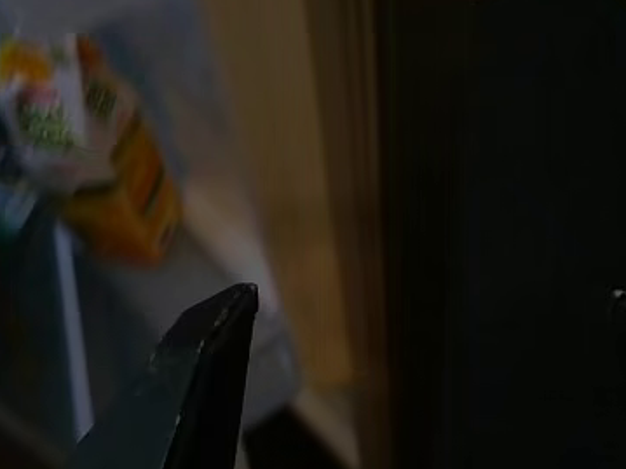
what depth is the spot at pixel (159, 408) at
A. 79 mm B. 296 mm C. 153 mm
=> A. 79 mm
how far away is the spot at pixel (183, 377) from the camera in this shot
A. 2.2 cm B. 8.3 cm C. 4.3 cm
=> B. 8.3 cm
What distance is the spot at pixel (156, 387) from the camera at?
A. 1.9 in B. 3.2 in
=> B. 3.2 in
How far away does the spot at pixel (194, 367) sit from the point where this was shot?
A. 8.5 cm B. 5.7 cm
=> A. 8.5 cm
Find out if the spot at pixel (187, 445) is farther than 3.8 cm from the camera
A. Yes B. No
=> A. Yes
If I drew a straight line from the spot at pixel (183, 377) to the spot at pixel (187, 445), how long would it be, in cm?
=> 1.0 cm
